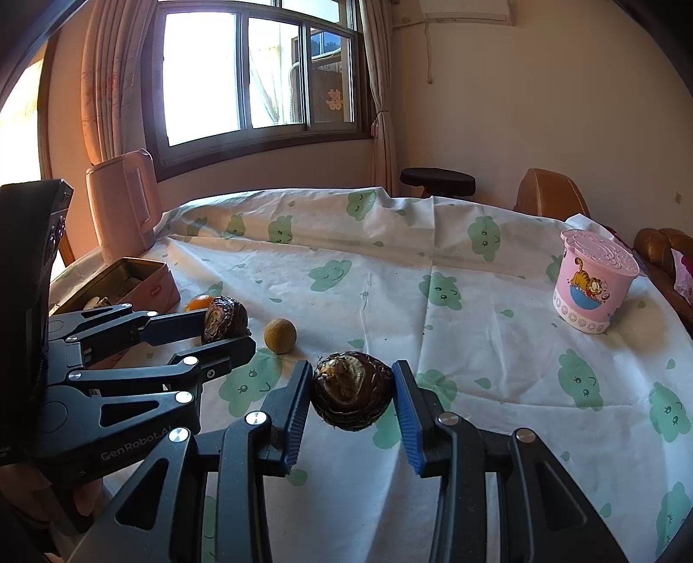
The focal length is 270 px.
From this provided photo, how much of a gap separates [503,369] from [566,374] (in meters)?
0.065

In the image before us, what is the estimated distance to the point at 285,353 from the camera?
20.4 cm

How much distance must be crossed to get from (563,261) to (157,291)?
0.445 meters

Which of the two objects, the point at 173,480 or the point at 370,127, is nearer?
the point at 173,480

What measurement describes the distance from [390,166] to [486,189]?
87.6cm

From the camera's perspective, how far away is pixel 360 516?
4.06 inches

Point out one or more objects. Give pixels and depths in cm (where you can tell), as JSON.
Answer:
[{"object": "tin", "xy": [130, 282], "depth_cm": 30.5}, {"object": "pink kettle", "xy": [124, 204]}, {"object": "small brownish fruit", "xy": [280, 334], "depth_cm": 19.6}]

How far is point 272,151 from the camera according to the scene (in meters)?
1.362

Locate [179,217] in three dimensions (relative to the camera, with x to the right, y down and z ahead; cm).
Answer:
(-34.3, -16.4, 44.0)

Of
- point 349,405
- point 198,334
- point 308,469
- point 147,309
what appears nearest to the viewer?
point 349,405

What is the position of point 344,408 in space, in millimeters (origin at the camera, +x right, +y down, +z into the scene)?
(-2, 44, 100)

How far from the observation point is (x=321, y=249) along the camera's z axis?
34.3 centimetres

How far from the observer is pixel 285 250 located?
35.3 centimetres

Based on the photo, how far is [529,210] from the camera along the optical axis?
104.9 cm

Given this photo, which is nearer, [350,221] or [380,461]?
[380,461]

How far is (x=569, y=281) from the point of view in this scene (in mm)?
203

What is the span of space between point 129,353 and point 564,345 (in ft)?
1.396

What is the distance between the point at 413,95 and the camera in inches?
72.98
